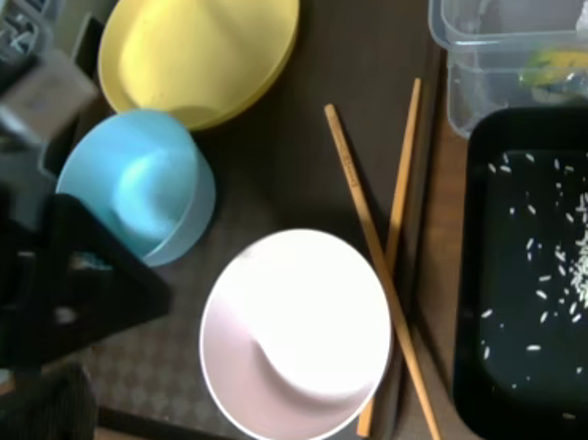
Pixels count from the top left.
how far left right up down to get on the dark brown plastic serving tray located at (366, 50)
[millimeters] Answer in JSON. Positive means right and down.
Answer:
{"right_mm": 16, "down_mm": -29}
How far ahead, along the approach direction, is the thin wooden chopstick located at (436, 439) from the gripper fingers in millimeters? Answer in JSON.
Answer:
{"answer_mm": 145}
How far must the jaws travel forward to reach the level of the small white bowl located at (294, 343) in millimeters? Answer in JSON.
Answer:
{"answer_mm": 201}
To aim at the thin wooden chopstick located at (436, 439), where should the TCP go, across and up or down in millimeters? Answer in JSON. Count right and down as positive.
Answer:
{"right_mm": 53, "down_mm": 164}
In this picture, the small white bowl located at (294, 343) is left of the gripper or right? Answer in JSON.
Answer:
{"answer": "left"}
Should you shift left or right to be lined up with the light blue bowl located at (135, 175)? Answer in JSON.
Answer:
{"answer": "left"}
